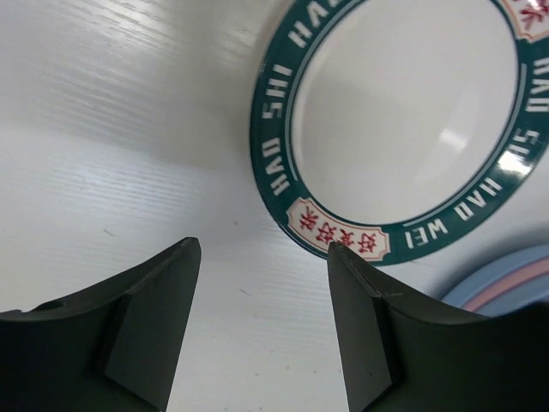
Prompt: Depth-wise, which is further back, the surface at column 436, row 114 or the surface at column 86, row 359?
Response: surface at column 436, row 114

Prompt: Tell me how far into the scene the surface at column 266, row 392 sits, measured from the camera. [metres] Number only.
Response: 0.291

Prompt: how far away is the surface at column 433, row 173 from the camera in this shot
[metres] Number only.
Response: 0.211

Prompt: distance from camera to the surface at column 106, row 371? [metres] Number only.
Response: 0.071

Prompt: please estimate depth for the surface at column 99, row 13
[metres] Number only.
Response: 0.137

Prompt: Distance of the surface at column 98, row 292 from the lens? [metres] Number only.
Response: 0.086

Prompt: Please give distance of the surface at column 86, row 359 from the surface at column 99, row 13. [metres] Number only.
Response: 0.136

